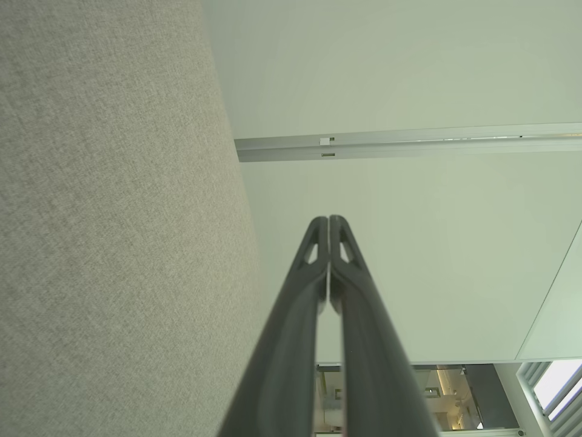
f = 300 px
The pale wall near (446,255) sits 33.3 inches from the camera.
Between the spot at (56,252) and the spot at (167,351), the one lying at greater depth is the spot at (167,351).
From the camera's viewpoint, the farther of the spot at (362,48) and the tabletop near (70,230) is the spot at (362,48).
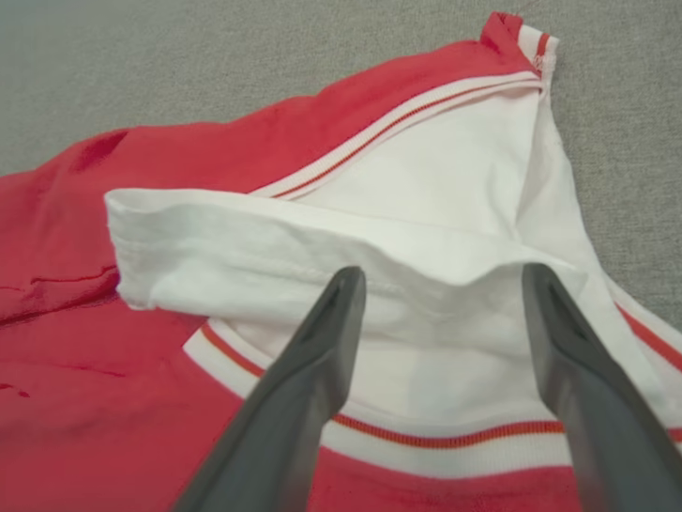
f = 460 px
The spot at (300,134) sits 7.4 inches from the camera.
Between the spot at (360,59) and the spot at (613,77), the one lying at greater depth is the spot at (360,59).
From the camera's viewpoint, the farther of the spot at (536,115) and the spot at (315,9) is the spot at (315,9).
